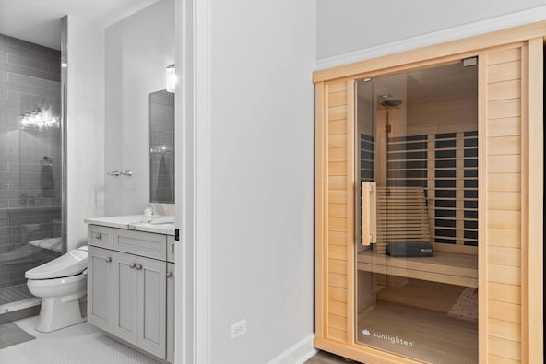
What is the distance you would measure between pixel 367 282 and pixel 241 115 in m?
1.31

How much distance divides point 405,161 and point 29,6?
358cm

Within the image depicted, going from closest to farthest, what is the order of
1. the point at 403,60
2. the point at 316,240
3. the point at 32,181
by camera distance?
the point at 403,60
the point at 316,240
the point at 32,181

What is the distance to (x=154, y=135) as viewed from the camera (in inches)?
132

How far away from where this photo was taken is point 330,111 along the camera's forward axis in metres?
2.52

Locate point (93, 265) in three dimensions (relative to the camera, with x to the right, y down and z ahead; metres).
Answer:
(-1.33, 0.62, 2.76)

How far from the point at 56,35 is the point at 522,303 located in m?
4.63

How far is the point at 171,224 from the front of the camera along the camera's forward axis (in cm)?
254

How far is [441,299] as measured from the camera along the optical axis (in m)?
2.10

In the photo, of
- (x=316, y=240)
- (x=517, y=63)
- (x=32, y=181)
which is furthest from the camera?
(x=32, y=181)

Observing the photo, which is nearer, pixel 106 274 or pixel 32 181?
pixel 106 274

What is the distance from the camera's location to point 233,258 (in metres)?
1.96

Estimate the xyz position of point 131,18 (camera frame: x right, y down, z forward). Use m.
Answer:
(-1.34, -1.54, 3.52)

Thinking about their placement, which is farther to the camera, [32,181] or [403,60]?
[32,181]

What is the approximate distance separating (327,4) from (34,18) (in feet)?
9.47

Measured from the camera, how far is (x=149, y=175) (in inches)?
131

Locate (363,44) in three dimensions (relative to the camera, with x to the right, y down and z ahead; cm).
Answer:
(59, -89, 238)

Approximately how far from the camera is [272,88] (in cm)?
226

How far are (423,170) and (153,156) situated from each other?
229 cm

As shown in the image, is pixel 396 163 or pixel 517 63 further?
pixel 396 163

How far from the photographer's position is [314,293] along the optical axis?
2.60 m

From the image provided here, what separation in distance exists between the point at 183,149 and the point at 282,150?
0.73 metres

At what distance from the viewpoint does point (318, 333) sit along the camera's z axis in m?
2.54
